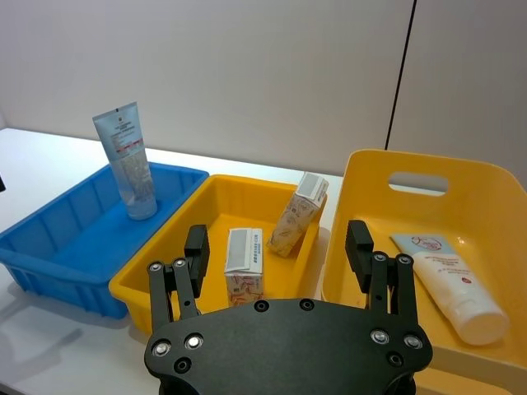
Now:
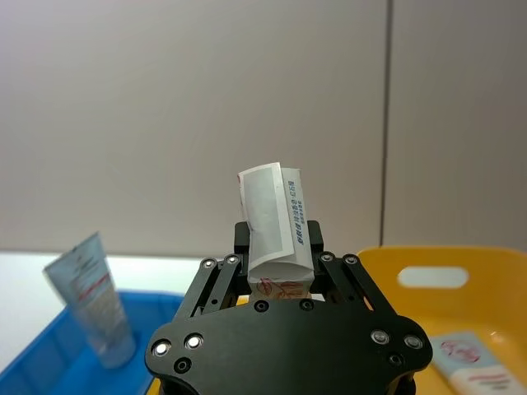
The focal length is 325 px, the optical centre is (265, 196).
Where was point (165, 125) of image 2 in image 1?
[199, 23]
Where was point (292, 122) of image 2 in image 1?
[314, 28]
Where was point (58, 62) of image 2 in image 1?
out of view
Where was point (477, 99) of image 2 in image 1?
[491, 17]
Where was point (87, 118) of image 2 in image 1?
[129, 11]
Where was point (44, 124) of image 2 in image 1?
[89, 13]
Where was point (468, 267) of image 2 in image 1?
[451, 178]
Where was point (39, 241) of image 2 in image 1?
[78, 129]
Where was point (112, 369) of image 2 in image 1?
[138, 221]
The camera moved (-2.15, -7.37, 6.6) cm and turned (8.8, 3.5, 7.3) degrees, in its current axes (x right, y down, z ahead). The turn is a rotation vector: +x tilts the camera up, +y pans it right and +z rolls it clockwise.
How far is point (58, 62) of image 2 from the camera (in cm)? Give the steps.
In image 1: out of view, so can't triangulate
Depth ≈ 45.7 cm
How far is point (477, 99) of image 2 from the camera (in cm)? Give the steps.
In image 1: (491, 17)
Lens distortion: small
Without the rotation = (491, 17) rotated by (-8.8, -3.5, -7.3) degrees = (429, 60)
Shift in x = 429 - 477 = -48 px
Pixels from centre = 429 - 265 = 164 px
Depth = (focal length · move right - pixels from centre · move ahead) / shift = (325 · (-2.15) - 164 · 6.6) / (-48) = (-698.75 - 1082.4) / (-48) = -1781.15 / (-48) = 37.1 cm
